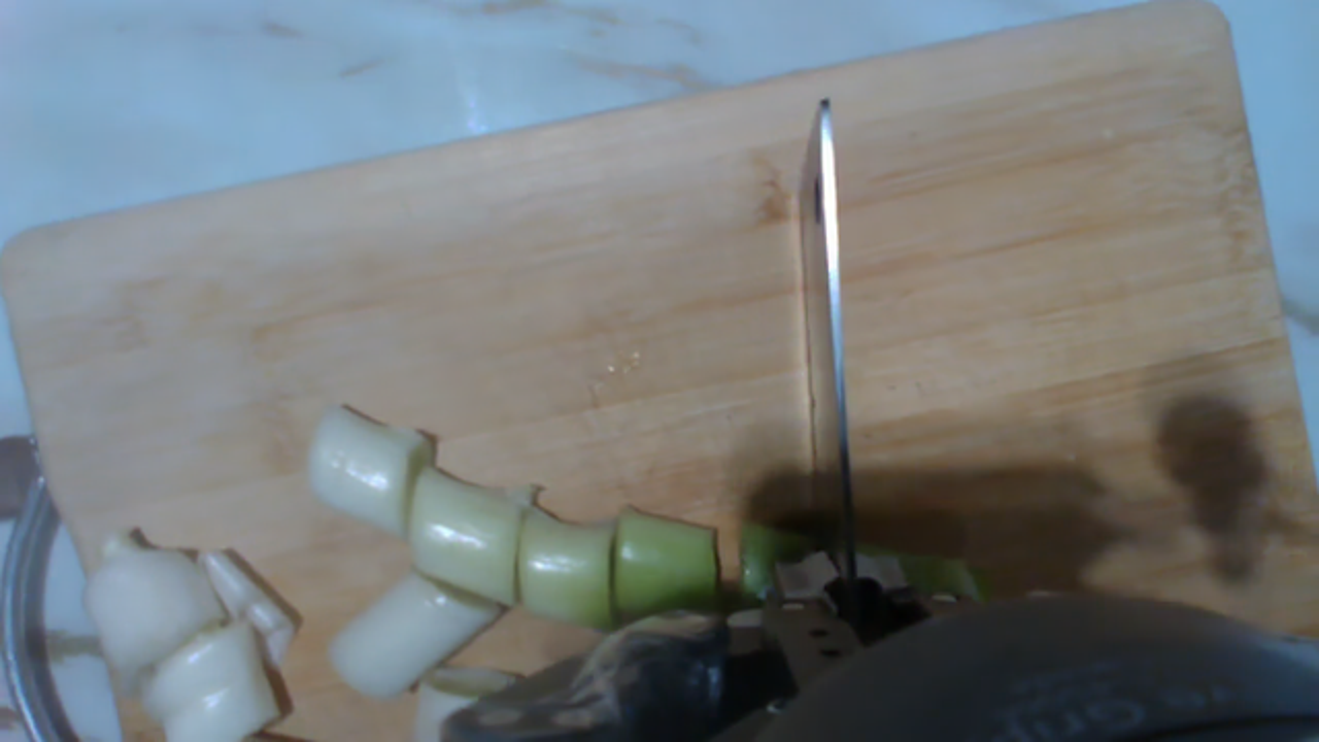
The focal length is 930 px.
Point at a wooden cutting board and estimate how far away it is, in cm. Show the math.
Position in the image: (520, 287)
Endpoints: (75, 538), (1277, 308)
Size in the image = √((1277 - 75)² + (538 - 308)²) = 1224 px
Physical size ≈ 32.9 cm
Depth = focal length · physical size / size in the image = 930 · 32.9 / 1224 = 25.0 cm
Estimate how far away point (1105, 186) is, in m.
0.253
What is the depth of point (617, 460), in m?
0.251
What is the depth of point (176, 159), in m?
0.265
